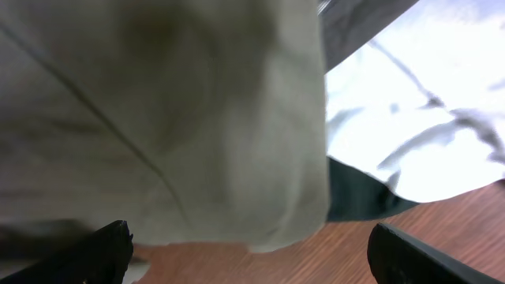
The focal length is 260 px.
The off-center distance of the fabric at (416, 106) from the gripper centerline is 3 inches right.
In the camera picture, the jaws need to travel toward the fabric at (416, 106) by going up.
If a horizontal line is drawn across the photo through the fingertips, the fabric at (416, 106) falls above it.
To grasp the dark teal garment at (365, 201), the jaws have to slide right.
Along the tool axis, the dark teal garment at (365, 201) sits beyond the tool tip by 2 inches.
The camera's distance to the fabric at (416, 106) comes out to 5 inches.
